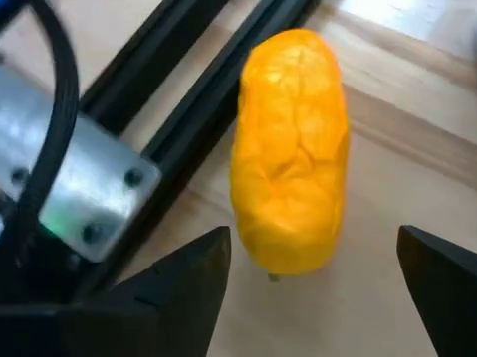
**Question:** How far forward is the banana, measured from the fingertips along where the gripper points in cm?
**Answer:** 1.6

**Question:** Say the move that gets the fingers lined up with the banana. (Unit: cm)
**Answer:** 0.8 left, then 2.5 up

